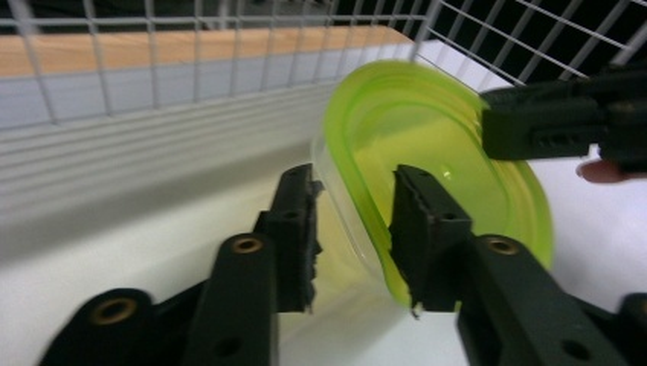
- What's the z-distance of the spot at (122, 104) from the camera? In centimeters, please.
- around 20 centimetres
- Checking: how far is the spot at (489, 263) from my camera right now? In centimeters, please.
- around 6 centimetres
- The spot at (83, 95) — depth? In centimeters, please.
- around 20 centimetres
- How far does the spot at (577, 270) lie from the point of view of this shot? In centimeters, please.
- around 23 centimetres
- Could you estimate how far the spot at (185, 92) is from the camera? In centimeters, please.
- around 22 centimetres
